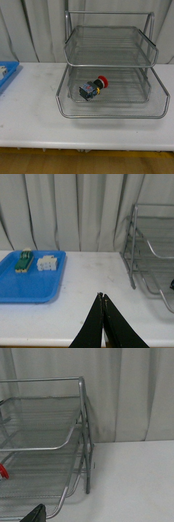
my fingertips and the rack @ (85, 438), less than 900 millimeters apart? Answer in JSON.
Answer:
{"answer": true}
